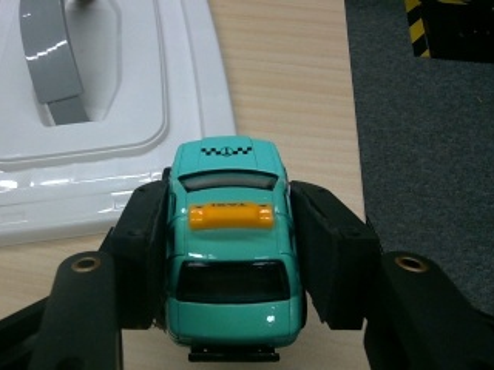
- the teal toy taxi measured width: 3.3 cm.
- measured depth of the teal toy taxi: 8.2 cm.
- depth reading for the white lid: 17.6 cm.
